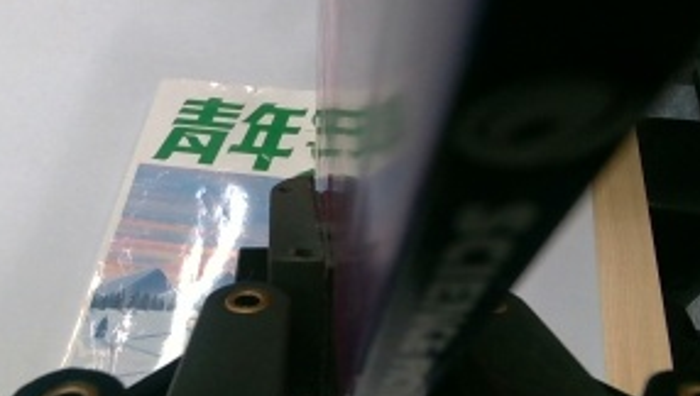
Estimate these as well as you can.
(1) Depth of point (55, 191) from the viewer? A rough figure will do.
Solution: Roughly 32 centimeters from the viewpoint.
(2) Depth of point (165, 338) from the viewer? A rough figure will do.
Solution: Roughly 26 centimeters from the viewpoint.
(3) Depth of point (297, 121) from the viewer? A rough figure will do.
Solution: Roughly 34 centimeters from the viewpoint.
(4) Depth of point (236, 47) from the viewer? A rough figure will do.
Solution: Roughly 40 centimeters from the viewpoint.
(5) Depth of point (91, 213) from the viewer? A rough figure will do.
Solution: Roughly 31 centimeters from the viewpoint.
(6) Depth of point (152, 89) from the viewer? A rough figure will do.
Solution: Roughly 37 centimeters from the viewpoint.
